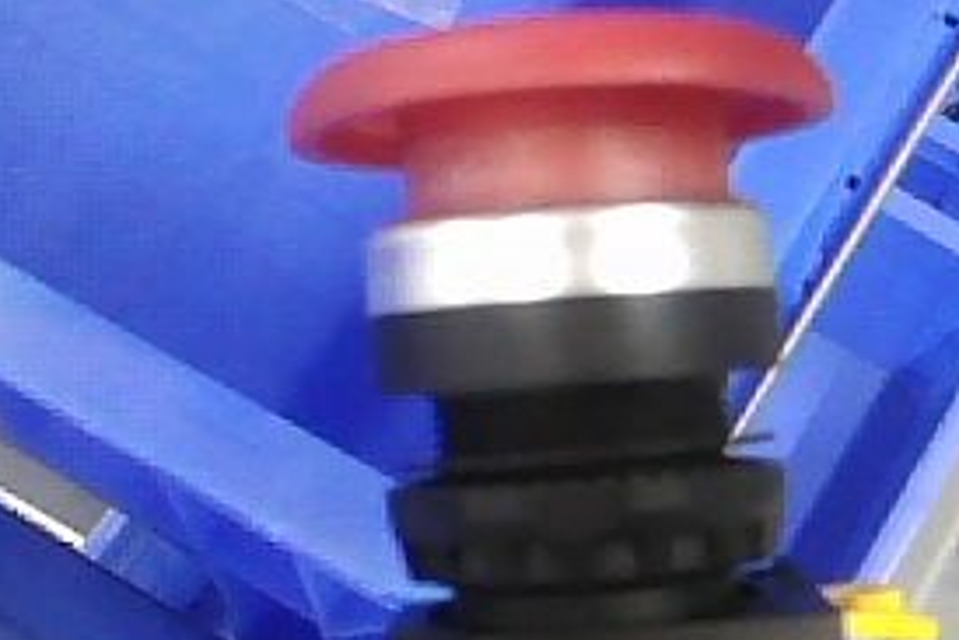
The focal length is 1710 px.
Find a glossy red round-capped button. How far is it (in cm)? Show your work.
Position in the image: (579, 106)
Edges: (291, 128), (829, 94)
Span in the image = √((829 - 291)² + (128 - 94)²) = 539 px
True span ≈ 3.8 cm
Depth = focal length · true span / span in the image = 1710 · 3.8 / 539 = 12.1 cm
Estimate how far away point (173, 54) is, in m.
0.448
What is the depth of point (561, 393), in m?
0.115
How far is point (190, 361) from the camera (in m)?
0.417
